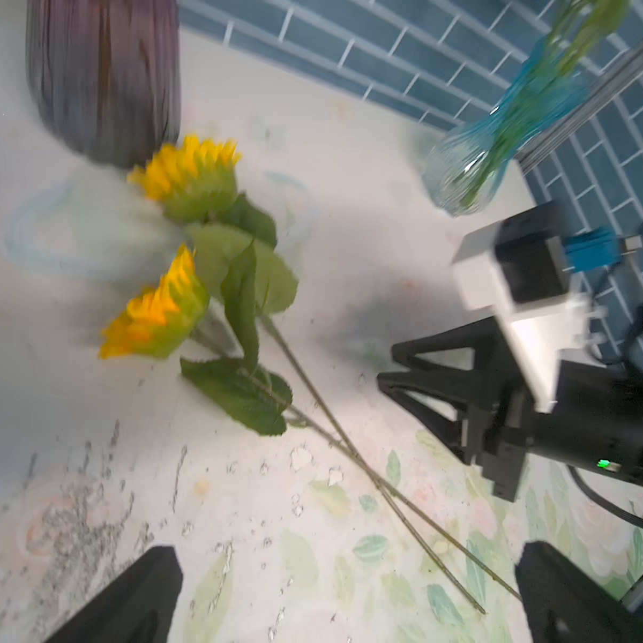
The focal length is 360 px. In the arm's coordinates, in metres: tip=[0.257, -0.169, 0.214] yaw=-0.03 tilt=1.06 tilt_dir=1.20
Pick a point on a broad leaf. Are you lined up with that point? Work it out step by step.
Broad leaf: at (221, 380)
Spot straight below the gripper: (201, 553)
Error right in the picture ≈ -0.009 m (as if seen from straight overhead; perspective puts the point's pixel right of the landing spot)
Error up in the picture ≈ 0.107 m
Picture right, in the arm's axes = (cos(yaw), sin(yaw)) = (cos(-0.03), sin(-0.03)) = (1.000, -0.030)
Picture up, in the arm's axes = (-sin(yaw), cos(yaw)) = (0.030, 1.000)
Move = error right * picture right + error up * picture up = -0.009 * (1.000, -0.030) + 0.107 * (0.030, 1.000) = (-0.006, 0.107) m
Target = tip + move = (0.257, -0.169) + (-0.006, 0.107) = (0.251, -0.062) m
Length of the move = sqrt((-0.006)^2 + 0.107^2) = 0.107 m
Lined up (within 0.02 m)? 0.107 >= 0.02, so no
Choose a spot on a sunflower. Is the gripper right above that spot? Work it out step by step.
Sunflower: at (157, 322)
Spot straight below the gripper: (201, 553)
Error right in the picture ≈ -0.059 m
Error up in the picture ≈ 0.111 m
Picture right, in the arm's axes = (cos(yaw), sin(yaw)) = (cos(-0.03), sin(-0.03)) = (1.000, -0.030)
Picture up, in the arm's axes = (-sin(yaw), cos(yaw)) = (0.030, 1.000)
Move = error right * picture right + error up * picture up = -0.059 * (1.000, -0.030) + 0.111 * (0.030, 1.000) = (-0.056, 0.113) m
Target = tip + move = (0.257, -0.169) + (-0.056, 0.113) = (0.201, -0.056) m
Length of the move = sqrt((-0.056)^2 + 0.113^2) = 0.126 m
Lined up (within 0.02 m)? 0.126 >= 0.02, so no
